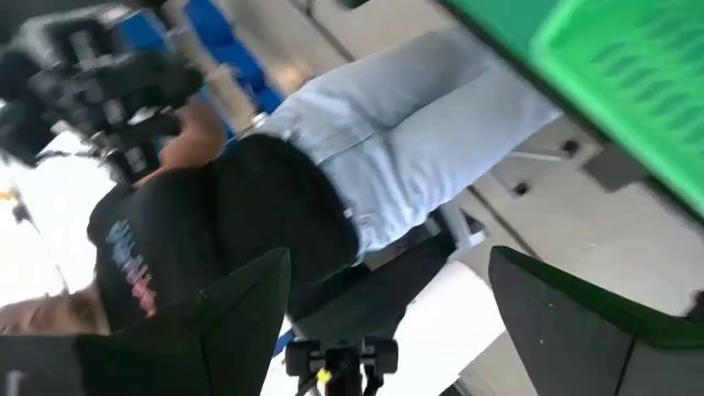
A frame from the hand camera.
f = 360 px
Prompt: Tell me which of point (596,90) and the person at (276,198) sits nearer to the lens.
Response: Pretty sure it's point (596,90).

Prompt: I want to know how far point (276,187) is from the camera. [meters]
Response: Somewhere near 0.522 m.

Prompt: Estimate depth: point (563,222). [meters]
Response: Somewhere near 1.271 m.

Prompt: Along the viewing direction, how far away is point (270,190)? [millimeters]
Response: About 519 mm from the camera.

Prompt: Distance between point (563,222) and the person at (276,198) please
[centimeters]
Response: I get 115.6 cm.

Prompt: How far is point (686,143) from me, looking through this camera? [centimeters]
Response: Roughly 12.1 cm from the viewpoint.

